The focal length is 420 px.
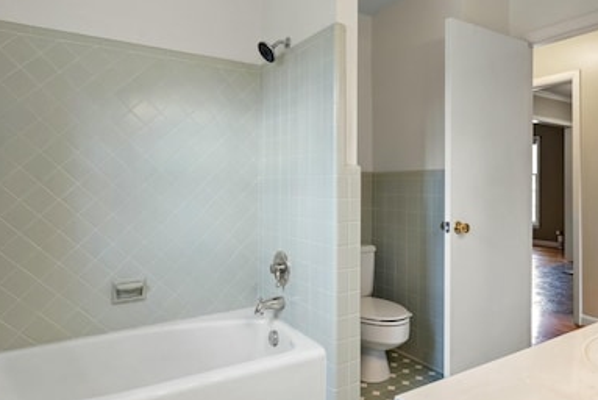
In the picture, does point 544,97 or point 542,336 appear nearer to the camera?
point 542,336

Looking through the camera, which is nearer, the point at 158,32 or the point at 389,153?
the point at 158,32

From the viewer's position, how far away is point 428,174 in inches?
97.8

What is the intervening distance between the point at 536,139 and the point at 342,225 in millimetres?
6648

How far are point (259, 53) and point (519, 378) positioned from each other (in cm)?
212

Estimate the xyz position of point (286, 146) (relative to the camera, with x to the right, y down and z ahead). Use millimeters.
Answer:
(-57, -298, 2258)

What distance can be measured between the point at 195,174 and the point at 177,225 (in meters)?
0.30

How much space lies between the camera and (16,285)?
201cm

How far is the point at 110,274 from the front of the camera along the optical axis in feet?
7.20

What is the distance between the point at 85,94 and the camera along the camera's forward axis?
2.10 meters

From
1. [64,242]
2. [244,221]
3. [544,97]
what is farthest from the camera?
[544,97]

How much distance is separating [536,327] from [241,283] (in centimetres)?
235

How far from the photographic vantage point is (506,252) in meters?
2.30

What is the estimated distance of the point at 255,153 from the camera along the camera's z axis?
2.53 metres

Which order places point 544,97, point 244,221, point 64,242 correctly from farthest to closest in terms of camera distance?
point 544,97 > point 244,221 > point 64,242

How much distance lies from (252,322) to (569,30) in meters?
2.41

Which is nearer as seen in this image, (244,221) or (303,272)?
(303,272)

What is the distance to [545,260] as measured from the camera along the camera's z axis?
240 inches

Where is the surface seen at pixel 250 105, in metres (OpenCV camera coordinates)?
(-0.28, -0.57, 2.50)

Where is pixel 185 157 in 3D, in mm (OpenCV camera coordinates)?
(-614, -243, 2331)

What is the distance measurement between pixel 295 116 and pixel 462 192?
96 cm

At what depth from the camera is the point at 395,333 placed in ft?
7.41

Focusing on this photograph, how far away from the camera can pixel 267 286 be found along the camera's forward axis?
247 cm
